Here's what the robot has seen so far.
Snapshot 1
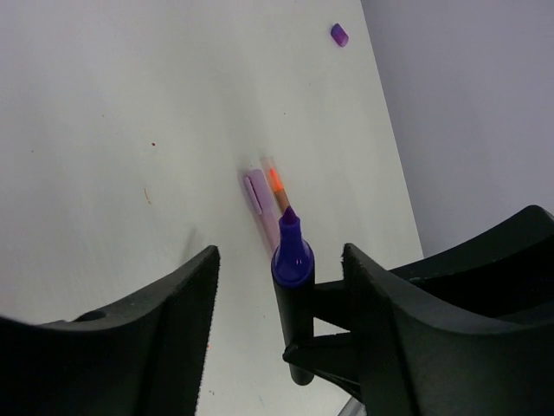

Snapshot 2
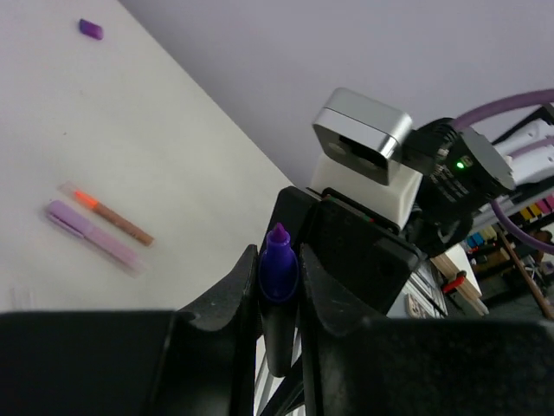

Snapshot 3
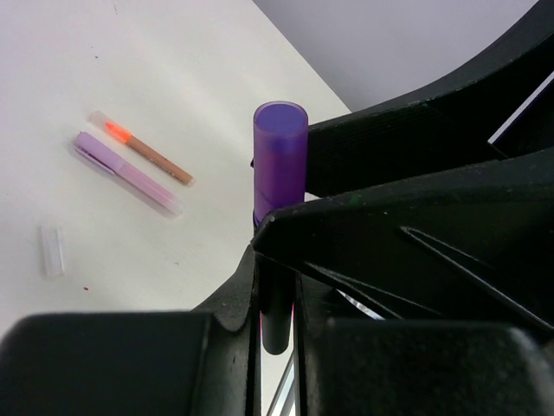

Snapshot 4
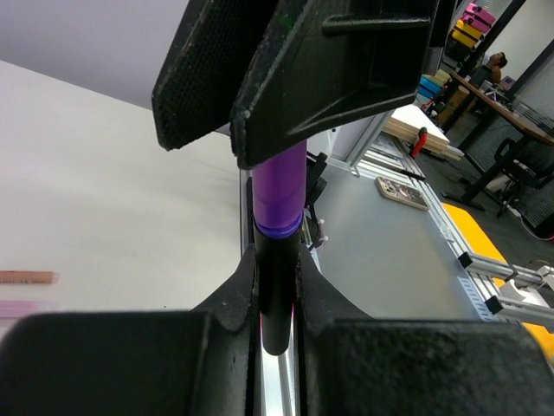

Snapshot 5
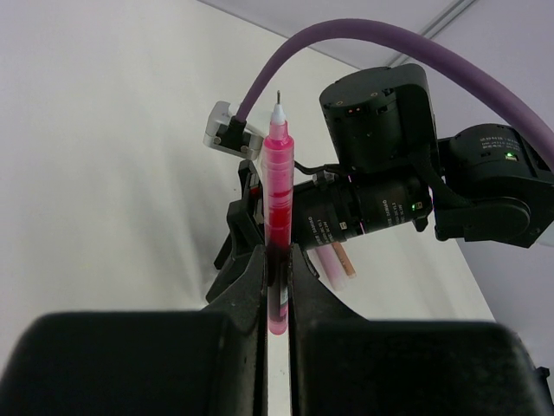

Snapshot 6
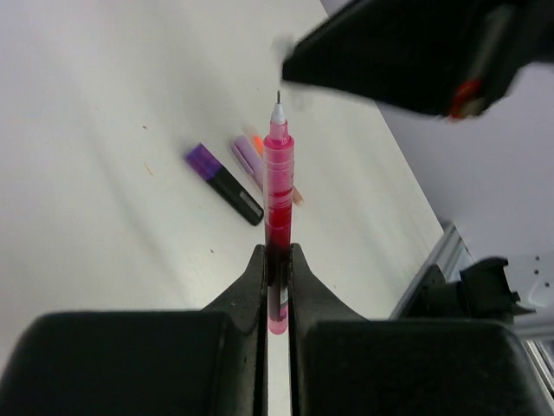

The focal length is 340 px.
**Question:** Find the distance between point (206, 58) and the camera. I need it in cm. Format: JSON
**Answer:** {"result_cm": 42.6}

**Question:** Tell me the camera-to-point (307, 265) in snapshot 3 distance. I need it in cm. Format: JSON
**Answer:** {"result_cm": 8.8}

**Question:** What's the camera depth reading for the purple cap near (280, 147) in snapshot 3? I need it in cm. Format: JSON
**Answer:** {"result_cm": 8.8}

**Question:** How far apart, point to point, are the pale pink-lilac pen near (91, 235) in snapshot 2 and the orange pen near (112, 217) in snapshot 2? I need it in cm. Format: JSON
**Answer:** {"result_cm": 3.9}

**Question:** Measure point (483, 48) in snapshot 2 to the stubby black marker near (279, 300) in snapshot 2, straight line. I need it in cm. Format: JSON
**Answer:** {"result_cm": 72.0}

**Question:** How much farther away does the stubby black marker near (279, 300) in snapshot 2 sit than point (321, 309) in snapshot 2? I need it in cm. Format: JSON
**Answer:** {"result_cm": 4.0}

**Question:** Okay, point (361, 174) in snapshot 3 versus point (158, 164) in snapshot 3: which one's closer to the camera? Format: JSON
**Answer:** {"result": "point (361, 174) in snapshot 3"}

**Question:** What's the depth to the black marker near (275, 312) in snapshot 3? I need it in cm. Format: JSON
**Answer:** {"result_cm": 13.0}

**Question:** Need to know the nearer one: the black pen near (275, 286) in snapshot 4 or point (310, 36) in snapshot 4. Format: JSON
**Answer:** {"result": "point (310, 36) in snapshot 4"}

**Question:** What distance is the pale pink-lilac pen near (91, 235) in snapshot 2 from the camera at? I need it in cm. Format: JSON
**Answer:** {"result_cm": 35.5}

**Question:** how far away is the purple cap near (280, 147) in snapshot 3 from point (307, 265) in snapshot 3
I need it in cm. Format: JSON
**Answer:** {"result_cm": 3.1}

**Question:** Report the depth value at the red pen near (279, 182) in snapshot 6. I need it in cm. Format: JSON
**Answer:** {"result_cm": 10.7}

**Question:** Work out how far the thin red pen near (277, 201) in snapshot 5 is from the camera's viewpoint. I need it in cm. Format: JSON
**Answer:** {"result_cm": 11.1}

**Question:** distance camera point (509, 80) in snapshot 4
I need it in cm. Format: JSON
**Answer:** {"result_cm": 415.3}

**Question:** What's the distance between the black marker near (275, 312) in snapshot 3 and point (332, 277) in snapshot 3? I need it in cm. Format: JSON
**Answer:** {"result_cm": 5.0}

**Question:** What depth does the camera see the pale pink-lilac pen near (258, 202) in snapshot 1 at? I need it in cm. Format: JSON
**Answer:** {"result_cm": 35.0}

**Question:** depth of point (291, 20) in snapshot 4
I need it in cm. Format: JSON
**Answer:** {"result_cm": 6.4}

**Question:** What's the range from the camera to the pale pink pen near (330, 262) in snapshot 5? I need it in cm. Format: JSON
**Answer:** {"result_cm": 45.1}

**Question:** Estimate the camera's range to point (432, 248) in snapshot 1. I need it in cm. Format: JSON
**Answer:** {"result_cm": 77.1}

